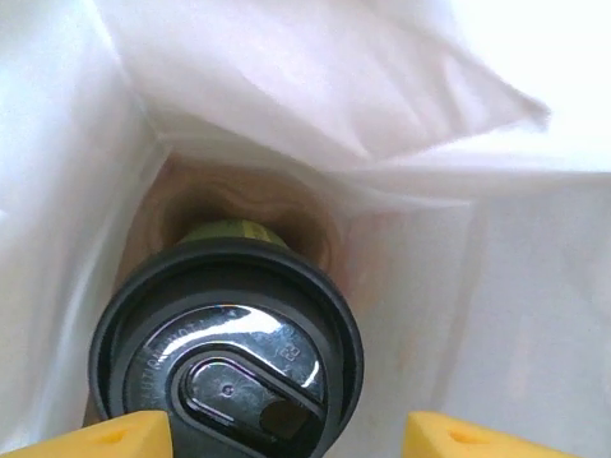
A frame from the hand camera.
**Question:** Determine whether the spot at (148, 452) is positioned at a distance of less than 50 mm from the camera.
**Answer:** No

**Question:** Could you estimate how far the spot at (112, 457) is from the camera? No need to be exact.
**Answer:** 69 mm

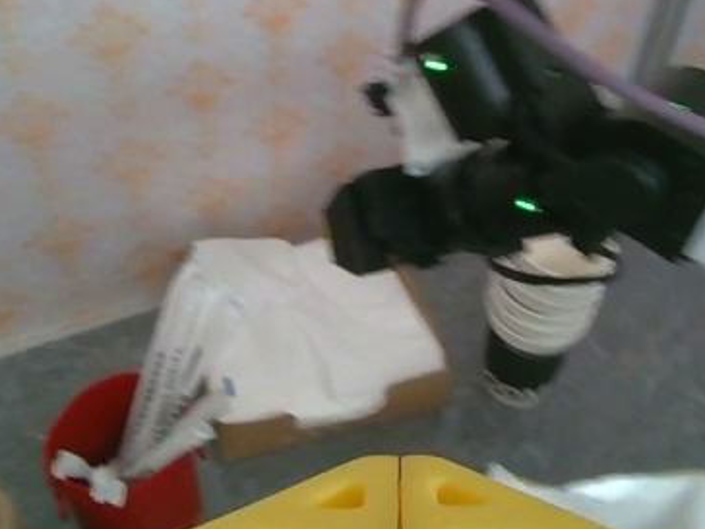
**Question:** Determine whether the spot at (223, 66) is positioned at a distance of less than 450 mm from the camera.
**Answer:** No

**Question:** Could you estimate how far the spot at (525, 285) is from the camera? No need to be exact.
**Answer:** 592 mm

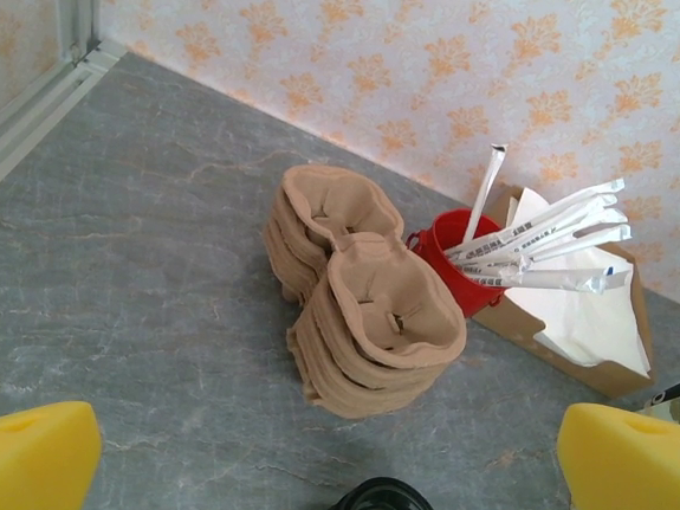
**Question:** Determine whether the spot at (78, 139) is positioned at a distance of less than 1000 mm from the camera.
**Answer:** Yes

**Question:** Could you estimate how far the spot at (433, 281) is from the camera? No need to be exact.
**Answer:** 385 mm

